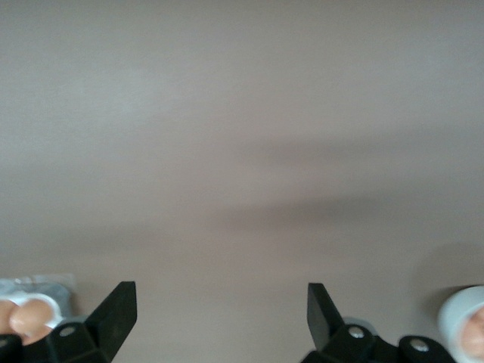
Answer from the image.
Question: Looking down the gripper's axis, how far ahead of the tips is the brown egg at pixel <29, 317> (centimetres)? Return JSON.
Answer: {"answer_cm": 19.2}

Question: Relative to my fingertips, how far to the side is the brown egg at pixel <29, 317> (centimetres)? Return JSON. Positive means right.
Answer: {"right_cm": -25.9}

